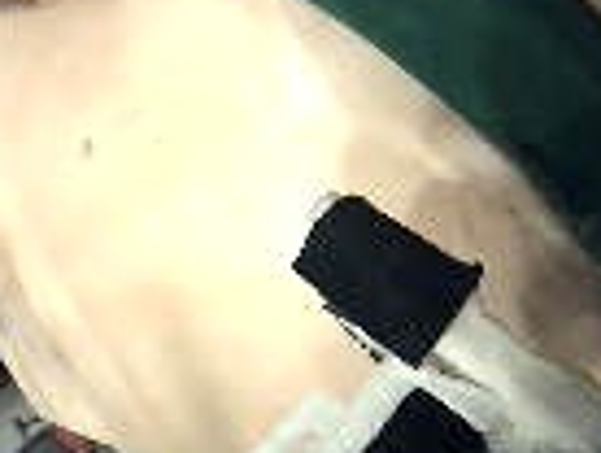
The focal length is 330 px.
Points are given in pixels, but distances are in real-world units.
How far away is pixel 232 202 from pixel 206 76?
0.048m

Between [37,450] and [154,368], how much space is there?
2.476 metres

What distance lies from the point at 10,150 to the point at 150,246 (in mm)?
165

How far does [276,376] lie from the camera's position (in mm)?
148

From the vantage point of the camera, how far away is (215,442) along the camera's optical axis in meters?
0.196

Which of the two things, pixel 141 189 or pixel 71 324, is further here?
pixel 71 324

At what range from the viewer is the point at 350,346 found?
125 mm

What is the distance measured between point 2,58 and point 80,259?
164 millimetres

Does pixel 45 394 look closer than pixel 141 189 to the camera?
No

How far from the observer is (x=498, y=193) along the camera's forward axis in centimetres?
8.9

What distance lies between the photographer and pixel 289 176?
0.367 feet

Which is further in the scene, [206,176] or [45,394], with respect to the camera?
[45,394]

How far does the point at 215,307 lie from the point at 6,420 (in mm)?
3252

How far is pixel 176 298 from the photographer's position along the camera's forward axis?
0.158m

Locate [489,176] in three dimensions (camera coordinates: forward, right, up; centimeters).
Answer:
(8.8, 5.4, 1.4)

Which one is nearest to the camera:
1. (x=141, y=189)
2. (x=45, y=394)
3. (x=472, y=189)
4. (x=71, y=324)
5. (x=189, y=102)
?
(x=472, y=189)

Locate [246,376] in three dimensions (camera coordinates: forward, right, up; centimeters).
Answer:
(15.7, -2.5, -7.7)

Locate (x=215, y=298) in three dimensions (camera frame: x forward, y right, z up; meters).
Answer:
(0.146, -0.038, -0.034)

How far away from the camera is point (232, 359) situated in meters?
0.156

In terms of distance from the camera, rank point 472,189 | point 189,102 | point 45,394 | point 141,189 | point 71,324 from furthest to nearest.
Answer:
1. point 45,394
2. point 71,324
3. point 141,189
4. point 189,102
5. point 472,189

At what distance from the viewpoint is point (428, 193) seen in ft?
0.318

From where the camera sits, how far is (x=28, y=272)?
9.49 inches

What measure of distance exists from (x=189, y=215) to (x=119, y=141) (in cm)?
5.2
